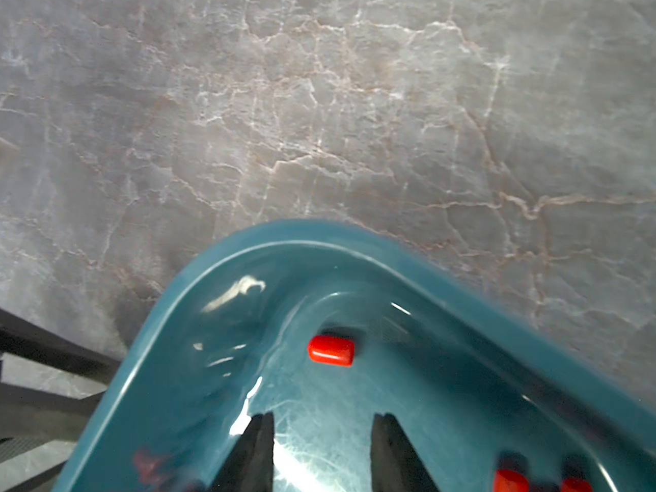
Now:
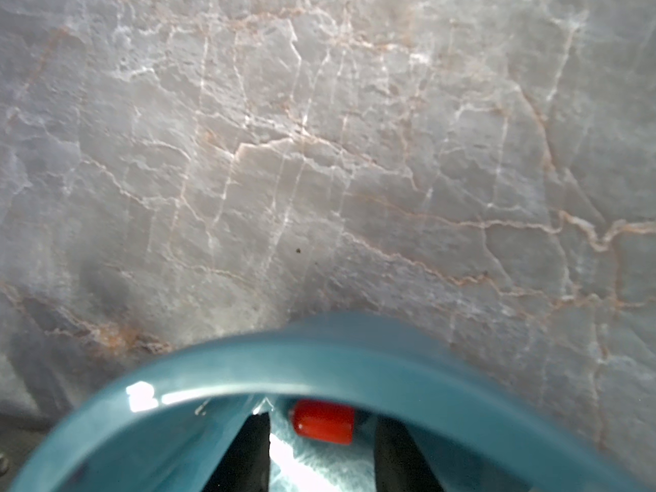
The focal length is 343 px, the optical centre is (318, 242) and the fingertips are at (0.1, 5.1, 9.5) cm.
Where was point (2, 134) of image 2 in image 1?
[122, 166]
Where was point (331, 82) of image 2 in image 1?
[336, 116]
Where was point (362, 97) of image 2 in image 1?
[358, 124]
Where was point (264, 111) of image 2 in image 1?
[292, 139]
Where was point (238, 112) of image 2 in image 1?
[275, 141]
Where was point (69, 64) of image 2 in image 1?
[168, 118]
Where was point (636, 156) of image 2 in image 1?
[552, 150]
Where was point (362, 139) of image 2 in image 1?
[358, 152]
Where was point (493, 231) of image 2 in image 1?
[452, 210]
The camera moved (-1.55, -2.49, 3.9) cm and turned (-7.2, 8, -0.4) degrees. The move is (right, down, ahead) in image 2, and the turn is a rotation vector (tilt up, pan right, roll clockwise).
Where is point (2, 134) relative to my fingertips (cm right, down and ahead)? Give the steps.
Match in image 1: (122, 166)
Lens distortion: small
With the camera's turn undone = (122, 166) rotated by (7.2, -8, 0.4) degrees = (43, 107)
Disparity in x = 43 − 2 = 41 px
Pixels from centre = 43 − 318 = -275 px
Depth = (focal length × move right − pixels from centre × move ahead) / disparity = (343 × (-1.55) − (-275) × 3.9) / 41 = (-531.65 − (-1072.5)) / 41 = 540.85 / 41 = 13.2 cm
Right of the camera ≈ -12.2 cm
Down from the camera ≈ -3.8 cm
Offset = (right, down, depth) − fingertips = (-12.2, -3.8, 13.2) − (0.1, 5.1, 9.5) = (-12.3, -8.9, 3.7) cm
Would the fingertips close on that exact spot? no
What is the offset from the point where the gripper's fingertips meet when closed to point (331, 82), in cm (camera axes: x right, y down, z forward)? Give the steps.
Match in image 1: (336, 116)
Lens distortion: small
With the camera's turn undone = (336, 116) rotated by (7.2, -8, 0.4) degrees = (289, 64)
Disparity in x = 289 − 331 = -42 px
Pixels from centre = 289 − 318 = -29 px
Depth = (focal length × move right − pixels from centre × move ahead) / disparity = (343 × (-1.55) − (-29) × 3.9) / (-42) = (-531.65 − (-113.1)) / (-42) = -418.55 / (-42) = 10.0 cm
Right of the camera ≈ 0.4 cm
Down from the camera ≈ -4.3 cm
Offset = (right, down, depth) − fingertips = (0.4, -4.3, 10.0) − (0.1, 5.1, 9.5) = (0.3, -9.4, 0.5) cm
Would the fingertips close on that exact spot? no
